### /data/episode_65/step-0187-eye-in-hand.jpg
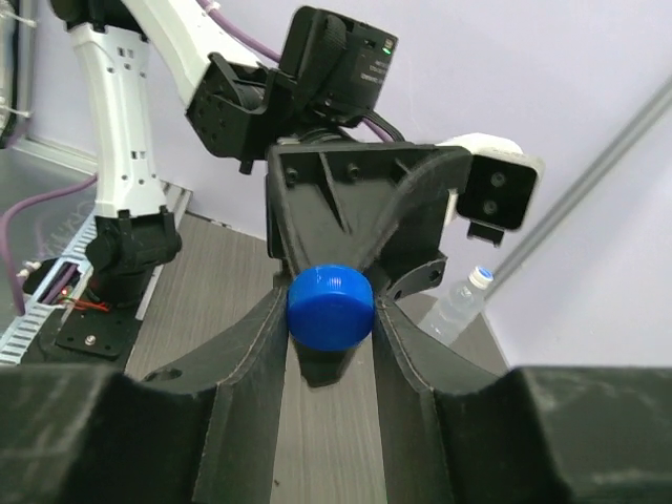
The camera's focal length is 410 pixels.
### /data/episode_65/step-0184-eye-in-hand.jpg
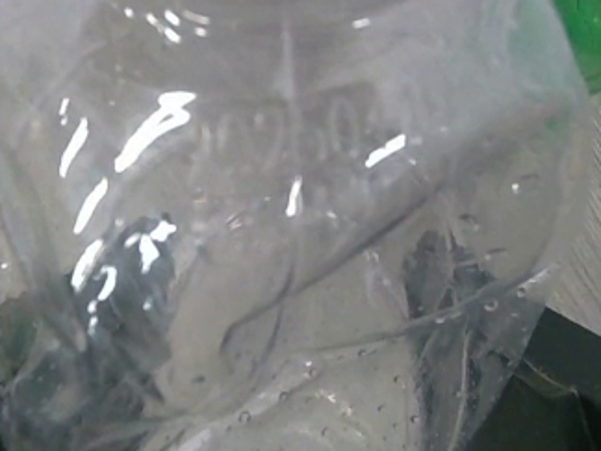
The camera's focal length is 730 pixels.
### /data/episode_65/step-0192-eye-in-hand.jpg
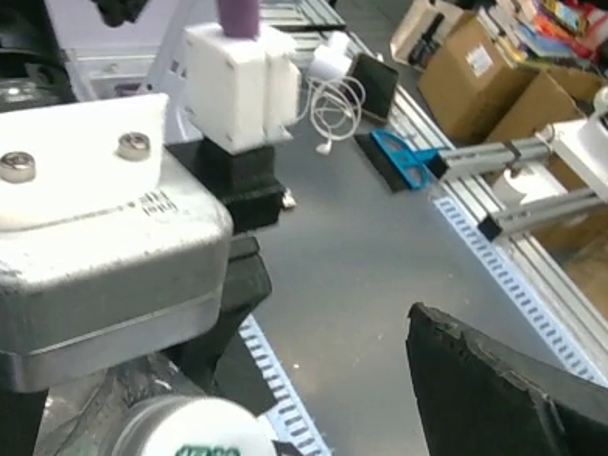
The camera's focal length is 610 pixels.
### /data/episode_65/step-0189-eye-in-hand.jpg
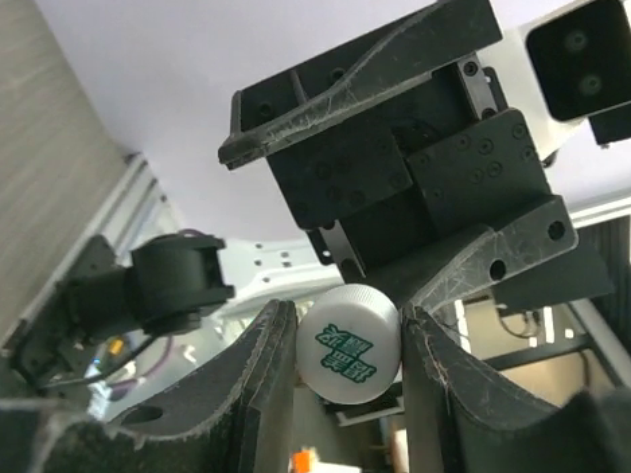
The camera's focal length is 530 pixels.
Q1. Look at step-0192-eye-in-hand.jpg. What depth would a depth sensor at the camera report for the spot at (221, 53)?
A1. 105 millimeters.

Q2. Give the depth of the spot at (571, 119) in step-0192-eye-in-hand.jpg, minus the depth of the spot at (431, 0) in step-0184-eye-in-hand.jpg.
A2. 1920 millimeters.

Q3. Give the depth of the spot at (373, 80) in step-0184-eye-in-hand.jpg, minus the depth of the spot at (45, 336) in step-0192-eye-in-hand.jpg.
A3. 243 millimeters.

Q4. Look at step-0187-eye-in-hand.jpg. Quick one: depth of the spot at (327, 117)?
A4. 265 millimeters.

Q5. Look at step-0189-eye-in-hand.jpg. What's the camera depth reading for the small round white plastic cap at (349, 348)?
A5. 132 millimeters.

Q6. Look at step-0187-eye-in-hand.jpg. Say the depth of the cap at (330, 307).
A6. 131 millimeters.

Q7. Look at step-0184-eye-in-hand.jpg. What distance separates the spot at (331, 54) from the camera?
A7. 331 millimeters.

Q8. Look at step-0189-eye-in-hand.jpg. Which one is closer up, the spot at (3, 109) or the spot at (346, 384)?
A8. The spot at (346, 384).

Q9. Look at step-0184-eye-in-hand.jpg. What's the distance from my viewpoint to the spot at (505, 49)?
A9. 326 millimeters.

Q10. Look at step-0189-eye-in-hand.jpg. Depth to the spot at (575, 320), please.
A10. 4106 millimeters.

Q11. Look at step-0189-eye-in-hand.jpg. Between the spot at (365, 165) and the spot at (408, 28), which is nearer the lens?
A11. The spot at (408, 28).

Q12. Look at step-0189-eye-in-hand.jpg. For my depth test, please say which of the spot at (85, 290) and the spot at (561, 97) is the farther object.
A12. The spot at (85, 290).

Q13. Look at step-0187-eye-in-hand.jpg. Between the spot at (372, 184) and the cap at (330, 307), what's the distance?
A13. 87 millimeters.

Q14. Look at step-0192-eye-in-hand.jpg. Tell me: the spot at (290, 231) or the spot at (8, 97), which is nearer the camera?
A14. The spot at (8, 97).

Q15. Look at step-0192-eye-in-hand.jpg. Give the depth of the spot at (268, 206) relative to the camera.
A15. 114 millimeters.

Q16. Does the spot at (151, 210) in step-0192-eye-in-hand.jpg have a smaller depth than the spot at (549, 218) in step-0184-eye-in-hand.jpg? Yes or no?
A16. Yes.

